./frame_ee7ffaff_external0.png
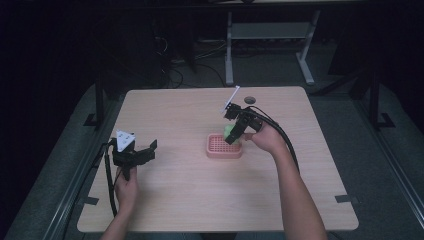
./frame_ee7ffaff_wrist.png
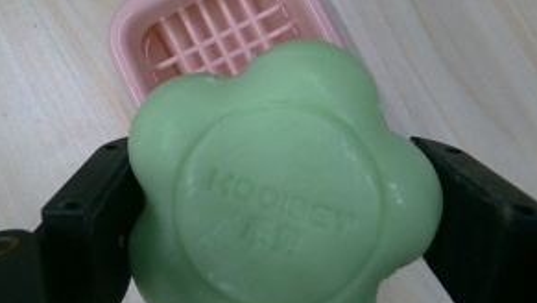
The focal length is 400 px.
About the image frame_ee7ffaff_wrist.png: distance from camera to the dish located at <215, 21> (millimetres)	171
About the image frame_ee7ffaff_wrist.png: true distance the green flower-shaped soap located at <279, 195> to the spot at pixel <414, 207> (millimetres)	24
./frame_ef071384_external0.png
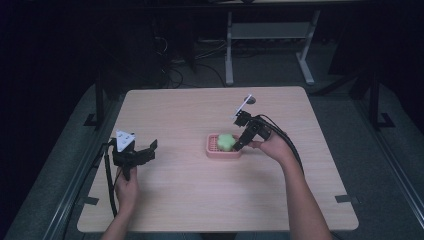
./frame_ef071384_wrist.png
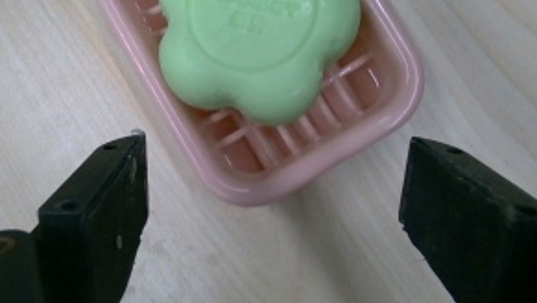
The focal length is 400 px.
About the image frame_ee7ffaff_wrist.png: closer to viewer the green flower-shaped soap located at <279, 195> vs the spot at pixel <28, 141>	green flower-shaped soap located at <279, 195>
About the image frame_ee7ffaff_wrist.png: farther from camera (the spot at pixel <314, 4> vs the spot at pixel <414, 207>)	spot at pixel <314, 4>
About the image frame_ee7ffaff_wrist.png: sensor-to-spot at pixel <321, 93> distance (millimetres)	71
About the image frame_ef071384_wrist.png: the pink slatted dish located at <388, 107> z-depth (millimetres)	134
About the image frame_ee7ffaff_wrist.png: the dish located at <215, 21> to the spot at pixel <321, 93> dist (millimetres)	115
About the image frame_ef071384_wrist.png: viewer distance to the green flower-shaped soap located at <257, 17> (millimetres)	116
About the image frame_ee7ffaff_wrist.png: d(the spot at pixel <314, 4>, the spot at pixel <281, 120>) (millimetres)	105
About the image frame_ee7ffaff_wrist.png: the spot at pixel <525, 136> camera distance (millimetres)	197
